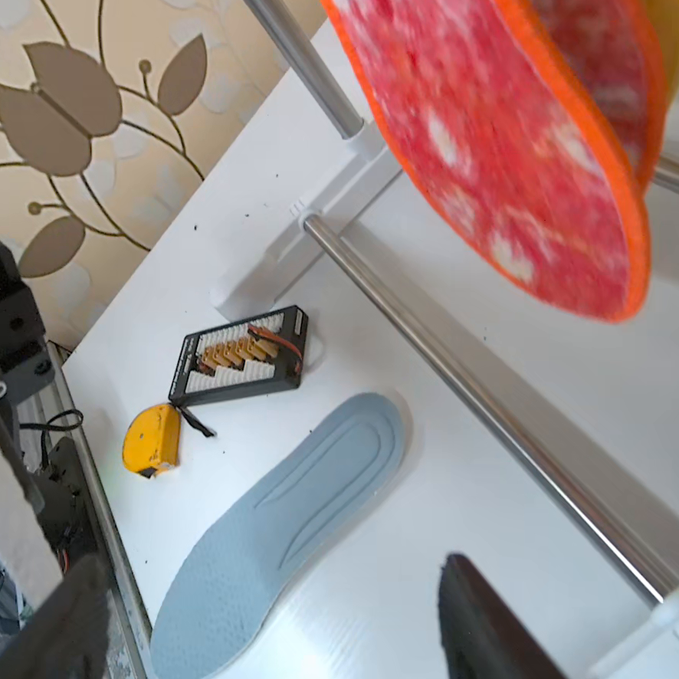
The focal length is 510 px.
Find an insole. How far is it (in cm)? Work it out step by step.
Location: (323, 483)
Edge pixels: (155, 672), (387, 399)
Size in the image = sqrt((387 - 155)^2 + (672 - 399)^2) = 358 px
True size ≈ 24.8 cm
Distance from the camera = focal length * true size / size in the image = 510 * 24.8 / 358 = 35.3 cm
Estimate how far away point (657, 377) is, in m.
0.268
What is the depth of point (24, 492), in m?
0.159
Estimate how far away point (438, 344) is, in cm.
34.9
